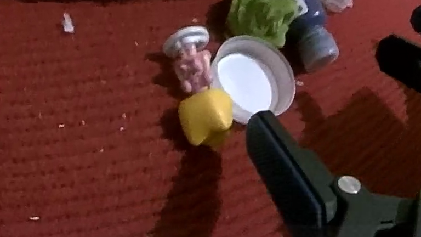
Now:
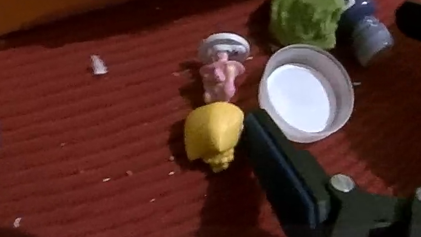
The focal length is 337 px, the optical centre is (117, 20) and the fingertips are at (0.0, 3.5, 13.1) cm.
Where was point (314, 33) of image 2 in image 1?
[267, 29]
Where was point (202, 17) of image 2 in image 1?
[167, 0]
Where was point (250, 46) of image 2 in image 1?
[210, 36]
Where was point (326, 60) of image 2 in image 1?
[274, 55]
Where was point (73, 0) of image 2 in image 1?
out of view
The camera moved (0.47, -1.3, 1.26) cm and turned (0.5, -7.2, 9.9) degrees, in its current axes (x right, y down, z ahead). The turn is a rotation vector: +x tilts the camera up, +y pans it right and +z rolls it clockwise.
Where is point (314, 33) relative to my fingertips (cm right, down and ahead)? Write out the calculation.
Match in image 1: (267, 29)
Lens distortion: too large to triangulate
Depth ~ 12.1 cm
Right of the camera ~ 8.1 cm
Down from the camera ~ 0.5 cm
From the fingertips = (right, down, depth) - fingertips = (8.1, 0.5, 12.1) - (0.0, 3.5, 13.1) = (8.1, -3.0, -1.0) cm
Between the fingers? no
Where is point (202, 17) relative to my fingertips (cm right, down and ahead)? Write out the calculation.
Match in image 1: (167, 0)
Lens distortion: small
Corrected for the turn = (167, 0) rotated by (-0.5, 7.2, -9.9) degrees = (207, -10)
Shift in y = -10 - 17 = -27 px
Pixels from centre = -10 - 20 = -30 px
Depth = (focal length * move down - pixels from centre * move ahead) / shift = (337 * (-1.3) - (-30) * 1.26) / (-27) = (-438.1 - (-37.8)) / (-27) = -400.3 / (-27) = 14.8 cm
Right of the camera = (x - centre x) * depth / focal length = (202 - 117) * 14.8 / 337 = 3.7 cm
Down from the camera = (y - centre y) * depth / focal length = (17 - 20) * 14.8 / 337 = -0.1 cm
From the fingertips = (right, down, depth) - fingertips = (3.7, -0.1, 14.8) - (0.0, 3.5, 13.1) = (3.7, -3.6, 1.7) cm
Between the fingers? no
